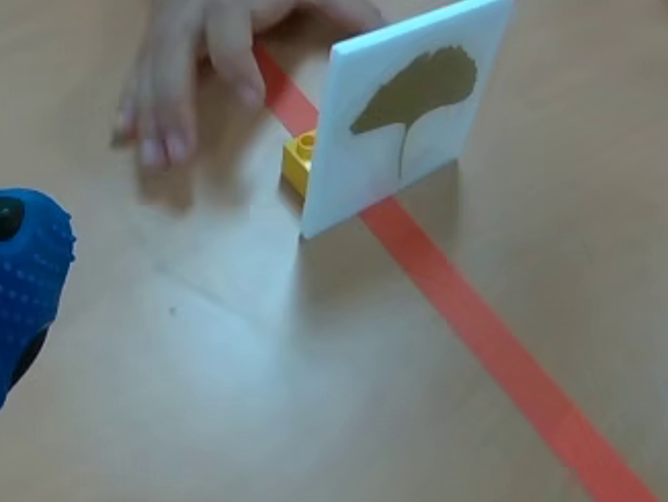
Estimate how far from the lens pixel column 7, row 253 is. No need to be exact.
About 0.10 metres
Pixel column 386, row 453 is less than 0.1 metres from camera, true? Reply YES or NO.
NO
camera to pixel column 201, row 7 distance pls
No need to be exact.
About 0.36 metres
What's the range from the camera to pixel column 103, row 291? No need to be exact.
About 0.32 metres
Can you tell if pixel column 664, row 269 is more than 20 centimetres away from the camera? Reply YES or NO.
YES
